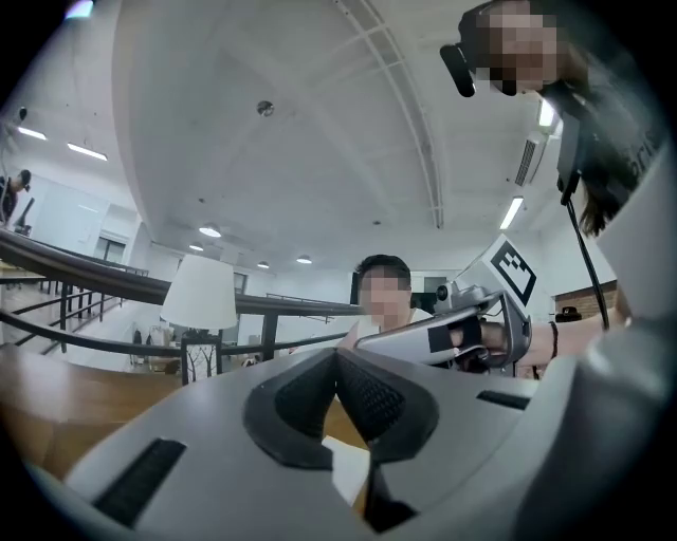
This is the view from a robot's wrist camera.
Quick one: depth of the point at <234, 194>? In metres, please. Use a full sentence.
The point at <234, 194> has a depth from the camera of 3.207 m.
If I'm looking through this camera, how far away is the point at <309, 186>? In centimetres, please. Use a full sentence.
From the lens, the point at <309, 186> is about 311.3 cm away.
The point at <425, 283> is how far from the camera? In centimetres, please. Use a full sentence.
The point at <425, 283> lies at roughly 463.0 cm from the camera.
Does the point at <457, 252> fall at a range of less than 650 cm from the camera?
yes
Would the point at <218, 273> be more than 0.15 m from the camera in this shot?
yes
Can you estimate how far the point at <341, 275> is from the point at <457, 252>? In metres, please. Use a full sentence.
In the real scene, the point at <457, 252> and the point at <341, 275> are separated by 3.990 m, point to point.
